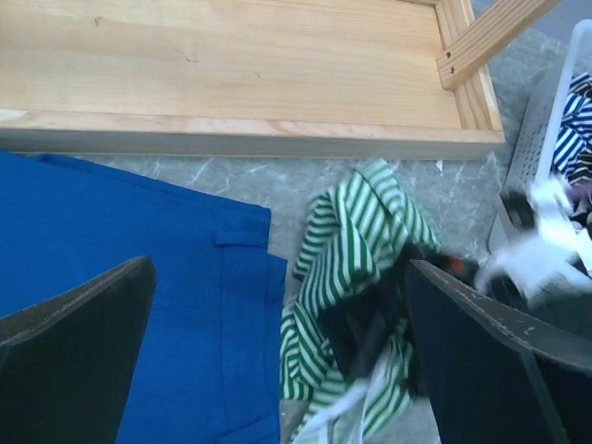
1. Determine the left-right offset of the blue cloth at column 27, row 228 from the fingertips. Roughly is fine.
Left: 20 centimeters.
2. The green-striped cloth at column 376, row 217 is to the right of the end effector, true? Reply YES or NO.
YES.
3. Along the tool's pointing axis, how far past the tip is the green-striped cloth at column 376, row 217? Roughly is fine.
Around 16 centimeters.
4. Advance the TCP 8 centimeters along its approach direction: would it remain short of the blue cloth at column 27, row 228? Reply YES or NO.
YES.
